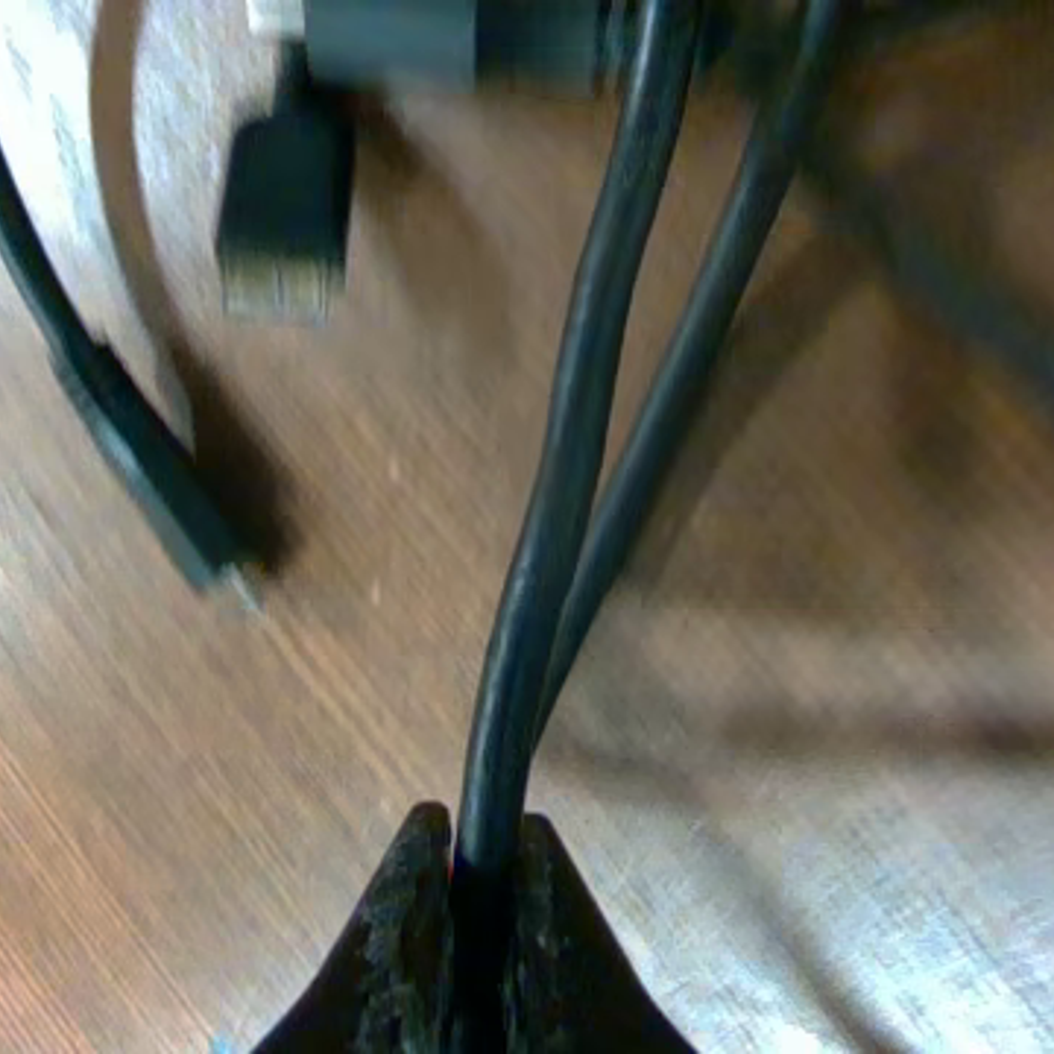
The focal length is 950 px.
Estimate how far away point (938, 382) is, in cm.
10.3
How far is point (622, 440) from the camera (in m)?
0.116
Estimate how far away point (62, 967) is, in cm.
17.2
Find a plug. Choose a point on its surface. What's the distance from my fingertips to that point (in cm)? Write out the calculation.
Where the fingertips would meet: pixel (491, 871), depth ≈ 9.5 cm
Plug: pixel (282, 229), depth ≈ 11.3 cm
Forward = object depth − fingertip depth = 11.3 − 9.5 = 1.8 cm
Right of the fingertips ≈ -2.5 cm
Down from the fingertips ≈ -7.0 cm
Distance = √(forward² + right² + down²) = √(1.8² + (-2.5)² + (-7.0)²) = 7.6 cm
